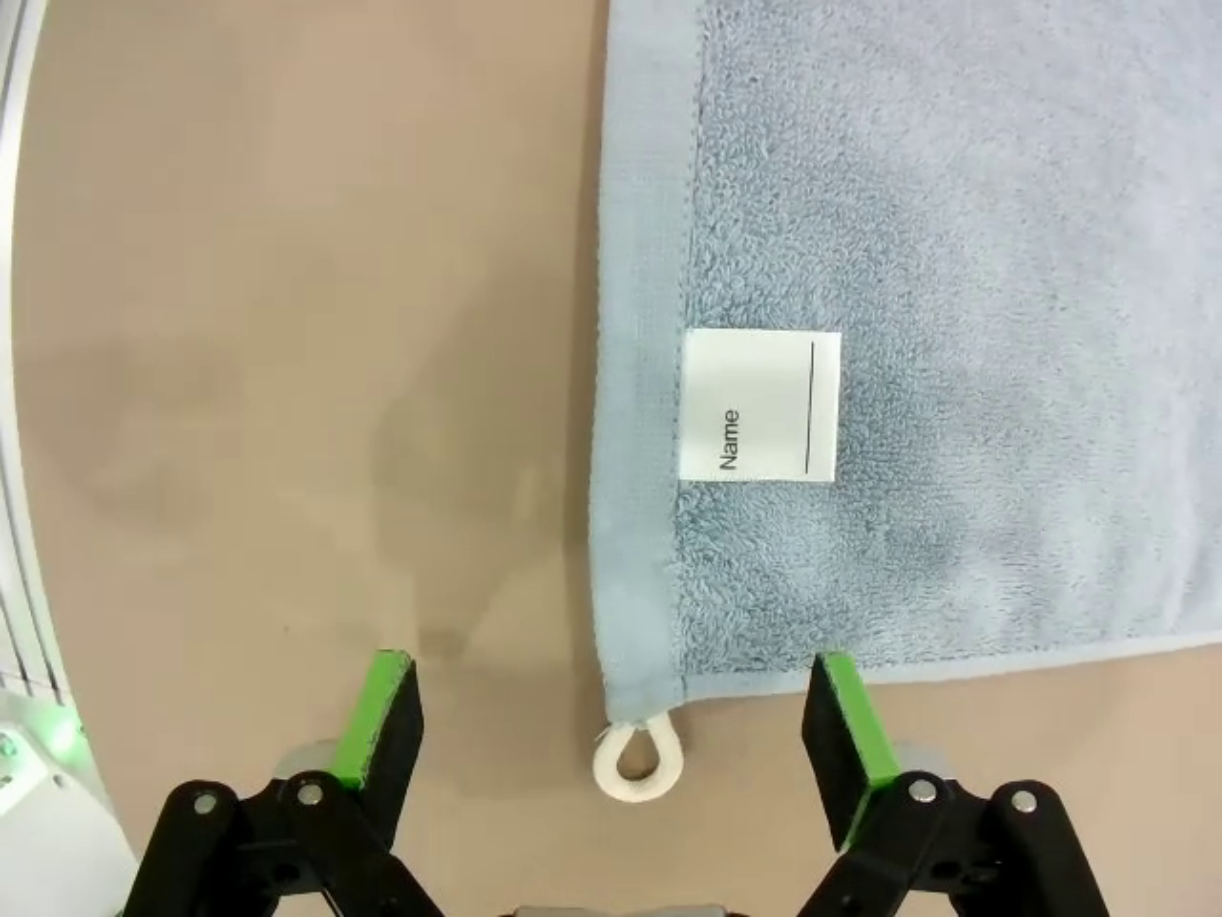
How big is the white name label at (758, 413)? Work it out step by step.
Actual span ≈ 3.2 cm
Edge pixels: (756, 480), (761, 329)
Span in pixels = √((761 − 756)² + (480 − 329)²) = 151 px
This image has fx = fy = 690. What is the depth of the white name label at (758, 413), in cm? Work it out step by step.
Distance from the camera = focal length × actual span / span in pixels = 690 × 3.2 / 151 = 14.6 cm
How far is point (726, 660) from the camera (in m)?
0.156
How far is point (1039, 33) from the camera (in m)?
0.118
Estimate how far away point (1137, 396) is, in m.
0.143
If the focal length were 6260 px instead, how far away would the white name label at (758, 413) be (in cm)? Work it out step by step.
Distance from the camera = focal length × actual span / span in pixels = 6260 × 3.2 / 151 = 132.7 cm
